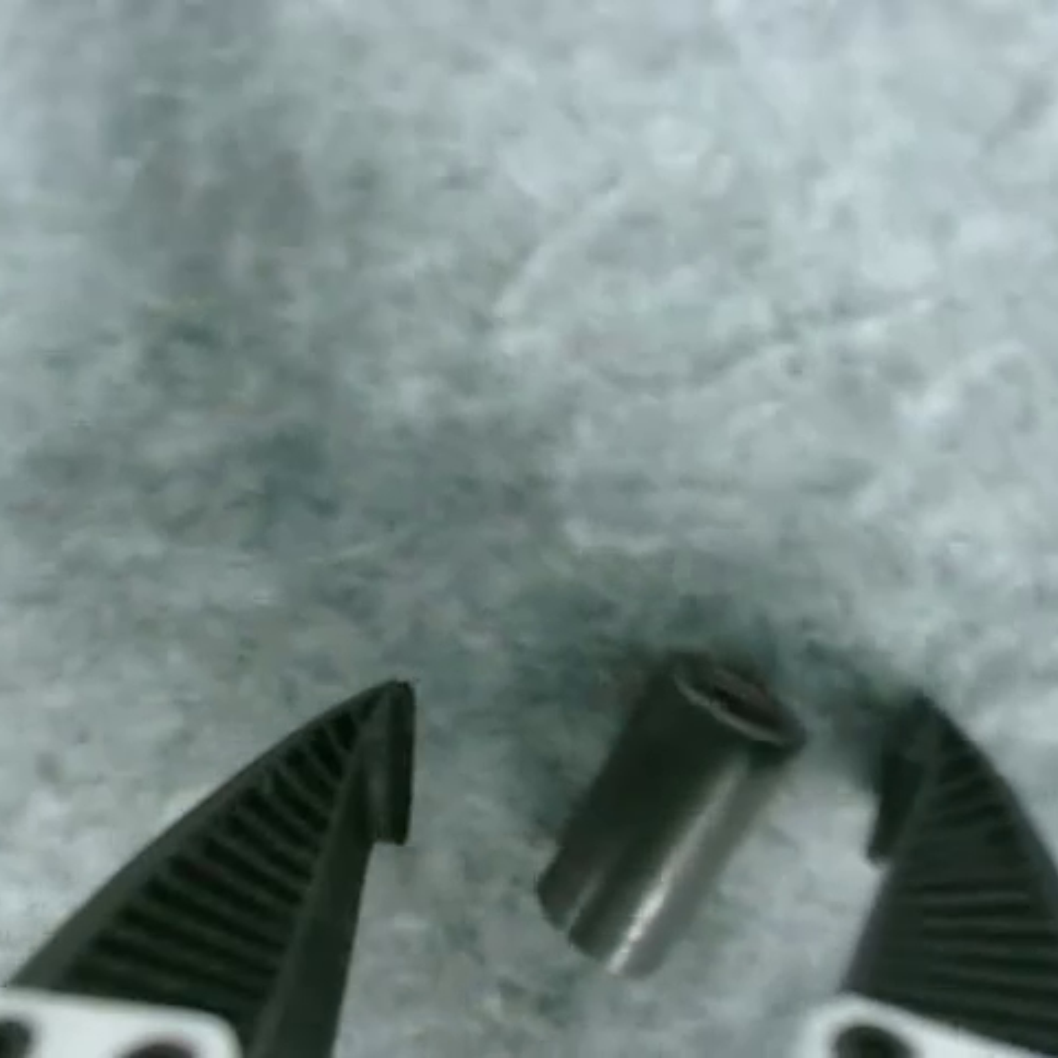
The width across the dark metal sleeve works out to 0.7 in.
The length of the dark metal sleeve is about 1.5 in.
